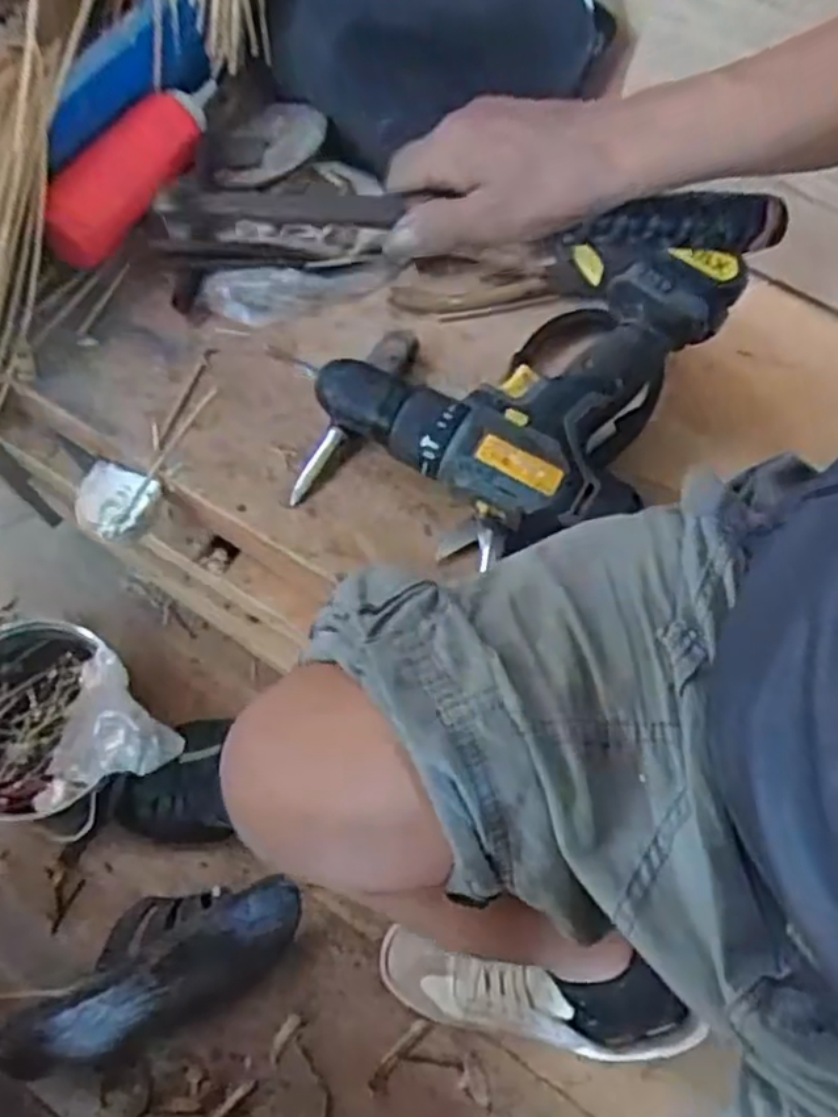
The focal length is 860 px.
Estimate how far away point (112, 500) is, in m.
0.56
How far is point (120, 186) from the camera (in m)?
0.59
